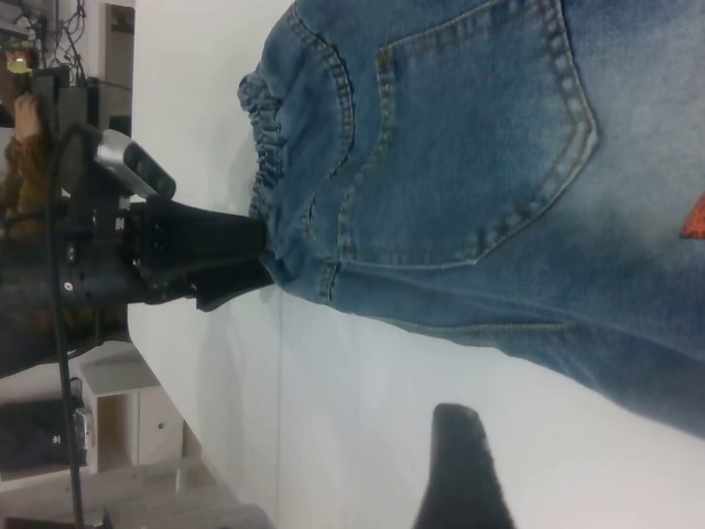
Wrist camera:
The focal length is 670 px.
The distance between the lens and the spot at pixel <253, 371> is 558 mm.
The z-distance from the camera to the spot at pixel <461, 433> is 109 mm.
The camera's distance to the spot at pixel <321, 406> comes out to 462 mm.
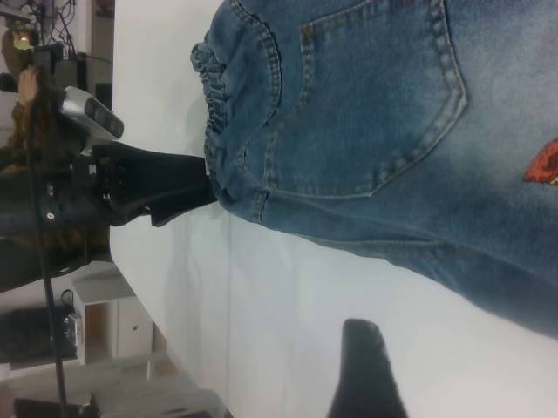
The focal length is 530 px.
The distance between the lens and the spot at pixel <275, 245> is 432 mm.
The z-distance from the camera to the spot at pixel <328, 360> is 379 mm.
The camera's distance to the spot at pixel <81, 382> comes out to 1397 mm.
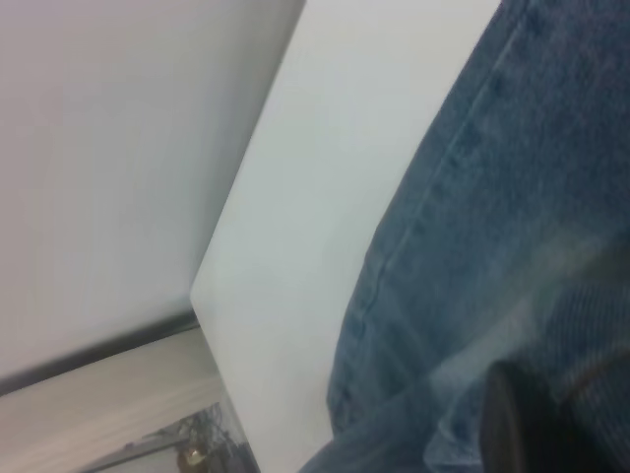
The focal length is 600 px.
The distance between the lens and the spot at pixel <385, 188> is 315 mm.
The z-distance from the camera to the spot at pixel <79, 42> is 339 mm.
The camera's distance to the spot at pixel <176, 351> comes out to 1003 mm.
